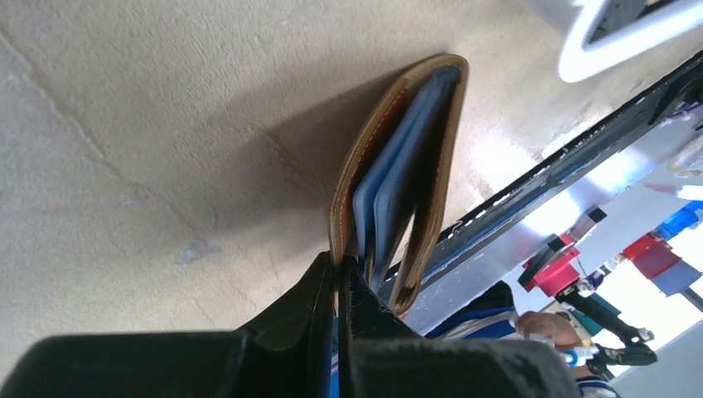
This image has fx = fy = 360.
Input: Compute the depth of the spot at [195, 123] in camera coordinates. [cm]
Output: Approx. 9.6 cm.
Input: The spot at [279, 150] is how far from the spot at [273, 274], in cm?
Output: Approx. 9.0 cm.
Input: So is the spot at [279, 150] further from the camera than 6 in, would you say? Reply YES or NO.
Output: NO.
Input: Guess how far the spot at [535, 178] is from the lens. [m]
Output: Approx. 0.328 m.
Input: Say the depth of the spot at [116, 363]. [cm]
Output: Approx. 3.1 cm.
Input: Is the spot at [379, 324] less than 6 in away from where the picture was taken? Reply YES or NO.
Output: YES.
